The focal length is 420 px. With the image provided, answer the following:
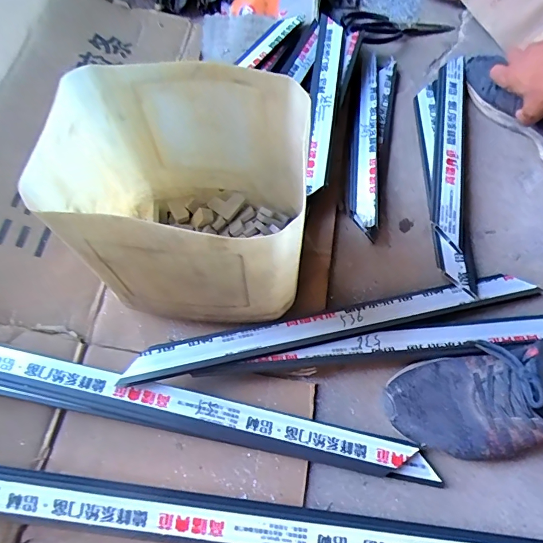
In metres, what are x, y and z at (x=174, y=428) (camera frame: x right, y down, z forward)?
(-0.106, 0.171, 0.452)

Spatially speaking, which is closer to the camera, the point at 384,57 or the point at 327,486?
the point at 327,486

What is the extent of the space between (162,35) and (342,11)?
0.32 meters

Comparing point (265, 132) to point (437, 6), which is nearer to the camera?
point (265, 132)

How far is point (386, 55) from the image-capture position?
70.1 cm

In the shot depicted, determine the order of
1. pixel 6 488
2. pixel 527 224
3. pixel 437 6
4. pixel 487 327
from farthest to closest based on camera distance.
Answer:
pixel 437 6, pixel 527 224, pixel 487 327, pixel 6 488

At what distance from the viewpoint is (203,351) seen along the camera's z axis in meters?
0.47

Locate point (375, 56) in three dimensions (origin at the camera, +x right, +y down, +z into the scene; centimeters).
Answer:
(17.2, -35.7, 68.9)

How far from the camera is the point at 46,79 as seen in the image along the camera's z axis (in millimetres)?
649

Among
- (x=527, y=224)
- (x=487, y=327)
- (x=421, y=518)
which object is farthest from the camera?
(x=527, y=224)

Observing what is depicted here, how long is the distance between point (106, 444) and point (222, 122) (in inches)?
14.95

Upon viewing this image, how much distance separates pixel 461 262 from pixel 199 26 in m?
0.59

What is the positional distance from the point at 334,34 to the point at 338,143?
198mm

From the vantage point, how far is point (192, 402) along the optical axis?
1.494 feet

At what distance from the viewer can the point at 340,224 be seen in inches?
23.04

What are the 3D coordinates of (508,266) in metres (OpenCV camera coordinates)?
(0.319, -0.007, 0.560)

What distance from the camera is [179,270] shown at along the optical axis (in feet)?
1.18

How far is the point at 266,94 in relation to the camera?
399 millimetres

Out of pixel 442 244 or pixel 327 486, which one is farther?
pixel 442 244

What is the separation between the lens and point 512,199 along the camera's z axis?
1.989ft

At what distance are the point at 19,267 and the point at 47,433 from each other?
204 millimetres

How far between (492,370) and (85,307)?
18.69 inches

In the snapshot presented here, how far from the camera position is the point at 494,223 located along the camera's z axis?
587mm
